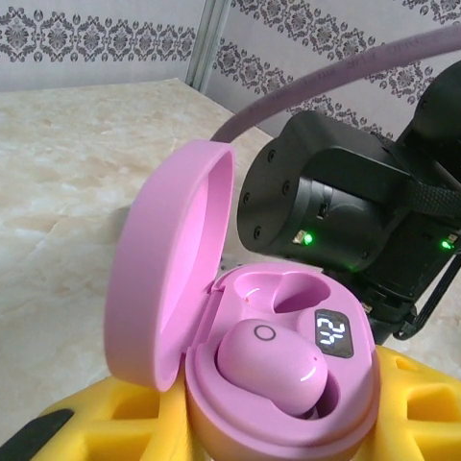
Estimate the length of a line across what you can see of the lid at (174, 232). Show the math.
True span ≈ 4.7 cm
Endpoints: (130, 380), (203, 140)
Span in pixels = √((203 − 130)² + (380 − 140)²) = 251 px
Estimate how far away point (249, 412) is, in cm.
6.4
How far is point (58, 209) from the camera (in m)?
0.389
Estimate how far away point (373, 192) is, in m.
0.170
